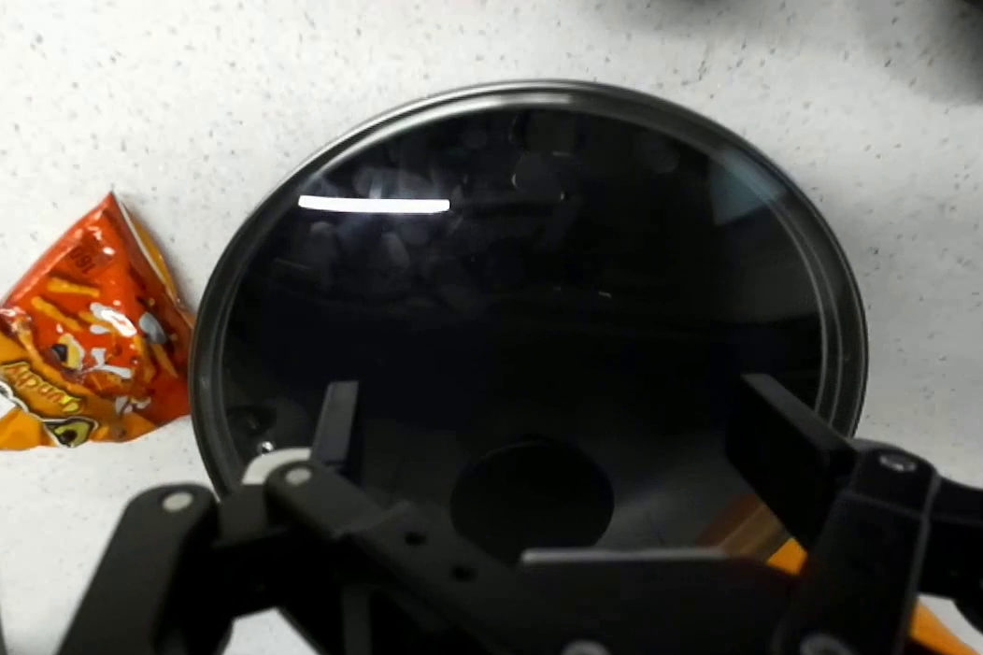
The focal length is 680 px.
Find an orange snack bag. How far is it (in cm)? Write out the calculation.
Position in the image: (94, 346)
Endpoints: (16, 284), (145, 433)
Span in pixels = sqrt((145 - 16)^2 + (433 - 284)^2) = 197 px
True span: about 8.7 cm
Distance from the camera = focal length * true span / span in pixels = 680 * 8.7 / 197 = 30.0 cm
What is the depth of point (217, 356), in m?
0.29
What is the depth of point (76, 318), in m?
0.30
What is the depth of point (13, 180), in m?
0.32
